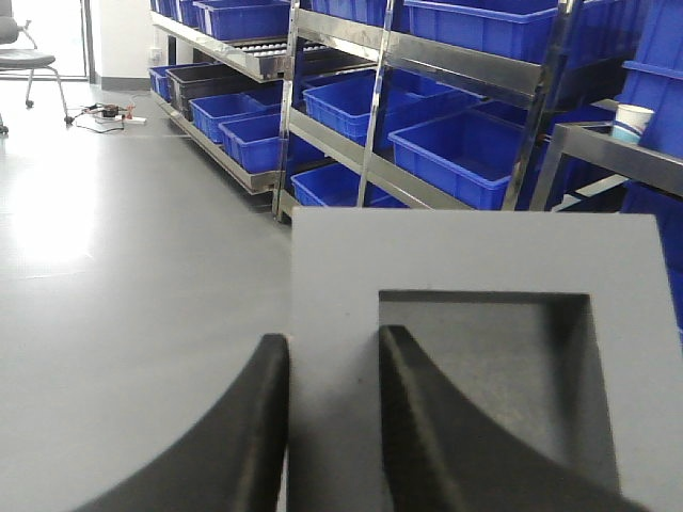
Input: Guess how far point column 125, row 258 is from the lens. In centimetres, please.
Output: 217 cm
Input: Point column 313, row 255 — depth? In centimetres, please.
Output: 12 cm
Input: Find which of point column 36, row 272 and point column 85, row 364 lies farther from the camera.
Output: point column 36, row 272
